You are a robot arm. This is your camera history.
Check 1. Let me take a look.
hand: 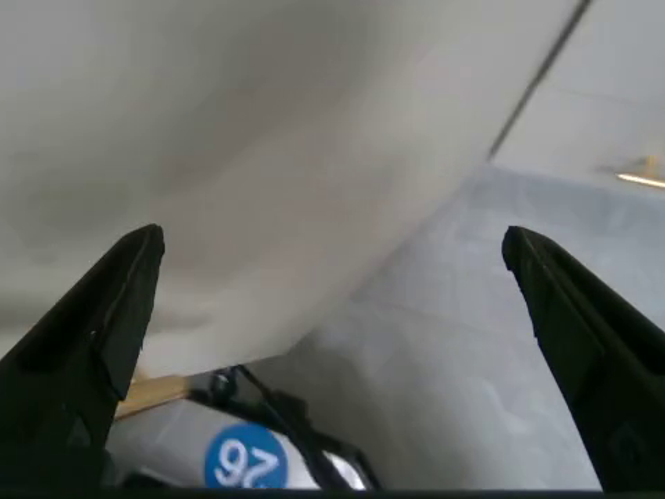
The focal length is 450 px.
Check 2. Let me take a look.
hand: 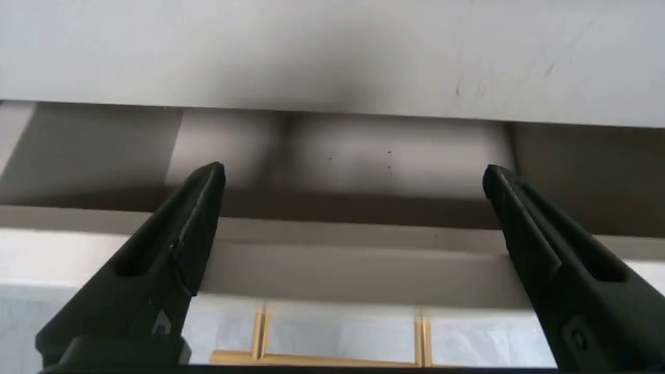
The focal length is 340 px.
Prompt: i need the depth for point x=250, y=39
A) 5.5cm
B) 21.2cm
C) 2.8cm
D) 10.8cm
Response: D

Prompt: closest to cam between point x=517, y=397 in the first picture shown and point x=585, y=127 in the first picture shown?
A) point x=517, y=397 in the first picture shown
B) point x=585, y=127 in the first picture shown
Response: B

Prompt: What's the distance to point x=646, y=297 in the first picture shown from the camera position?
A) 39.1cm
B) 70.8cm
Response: B

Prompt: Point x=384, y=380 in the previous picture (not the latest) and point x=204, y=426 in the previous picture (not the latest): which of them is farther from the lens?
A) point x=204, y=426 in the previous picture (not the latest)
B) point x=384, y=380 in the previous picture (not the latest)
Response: B

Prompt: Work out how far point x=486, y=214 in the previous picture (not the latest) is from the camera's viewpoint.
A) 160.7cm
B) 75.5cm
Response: B

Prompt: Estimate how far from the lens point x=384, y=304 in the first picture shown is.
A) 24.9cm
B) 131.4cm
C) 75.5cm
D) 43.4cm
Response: C

